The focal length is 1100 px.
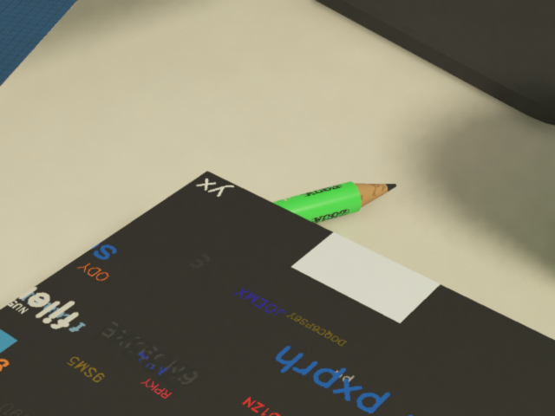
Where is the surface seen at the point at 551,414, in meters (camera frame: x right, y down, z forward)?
(0.058, 0.044, 0.234)

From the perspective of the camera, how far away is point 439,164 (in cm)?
36.9

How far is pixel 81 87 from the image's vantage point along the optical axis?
40.5 cm

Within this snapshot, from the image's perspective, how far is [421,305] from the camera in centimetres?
26.1

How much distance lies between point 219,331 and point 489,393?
0.204 feet

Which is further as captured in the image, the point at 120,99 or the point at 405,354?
the point at 120,99

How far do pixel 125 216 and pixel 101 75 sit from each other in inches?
3.46

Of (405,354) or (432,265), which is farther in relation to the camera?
(432,265)

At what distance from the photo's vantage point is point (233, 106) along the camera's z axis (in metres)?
0.396

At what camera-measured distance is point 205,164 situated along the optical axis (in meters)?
0.366

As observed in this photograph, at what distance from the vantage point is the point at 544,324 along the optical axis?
0.307 meters

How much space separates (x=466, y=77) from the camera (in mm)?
408

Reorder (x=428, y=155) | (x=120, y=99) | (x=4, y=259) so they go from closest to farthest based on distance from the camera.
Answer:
(x=4, y=259), (x=428, y=155), (x=120, y=99)

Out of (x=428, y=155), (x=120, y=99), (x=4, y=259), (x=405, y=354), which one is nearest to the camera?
(x=405, y=354)

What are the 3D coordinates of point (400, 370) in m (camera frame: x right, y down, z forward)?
(0.027, 0.036, 0.244)

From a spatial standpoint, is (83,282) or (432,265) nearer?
(83,282)

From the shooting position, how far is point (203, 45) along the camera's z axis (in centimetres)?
43.1

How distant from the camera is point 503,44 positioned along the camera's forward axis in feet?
1.363

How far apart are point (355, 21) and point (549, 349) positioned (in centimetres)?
22.5

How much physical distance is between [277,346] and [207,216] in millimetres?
51

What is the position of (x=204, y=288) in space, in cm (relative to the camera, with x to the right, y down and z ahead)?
(-1.8, 1.9, 26.5)

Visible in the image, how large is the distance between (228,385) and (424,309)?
0.052 metres
